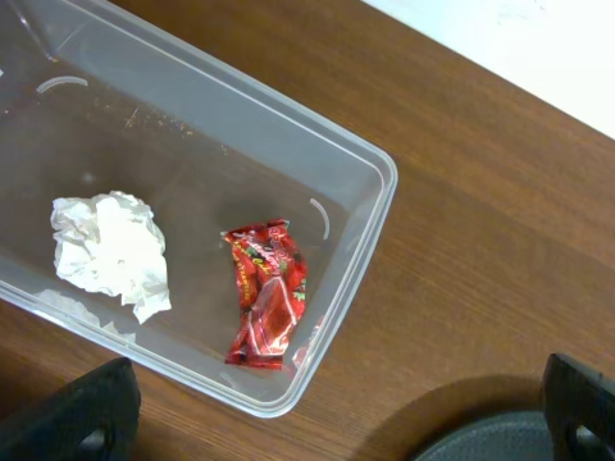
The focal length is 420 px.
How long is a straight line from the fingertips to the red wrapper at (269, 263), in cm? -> Close to 23.3 centimeters.
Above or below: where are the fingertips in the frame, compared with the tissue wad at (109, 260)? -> The fingertips appear below the tissue wad at (109, 260) in the frame.
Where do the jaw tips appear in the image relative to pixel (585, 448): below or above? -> In the image, the jaw tips are above pixel (585, 448).
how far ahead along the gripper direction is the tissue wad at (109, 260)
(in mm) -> Approximately 184 millimeters.
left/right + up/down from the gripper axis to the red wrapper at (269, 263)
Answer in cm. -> It's 5.7 centimeters left and 9.1 centimeters down in the gripper's frame.
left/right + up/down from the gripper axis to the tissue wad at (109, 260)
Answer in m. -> The alignment correction needed for the tissue wad at (109, 260) in gripper coordinates is 0.167 meters left and 0.076 meters down.
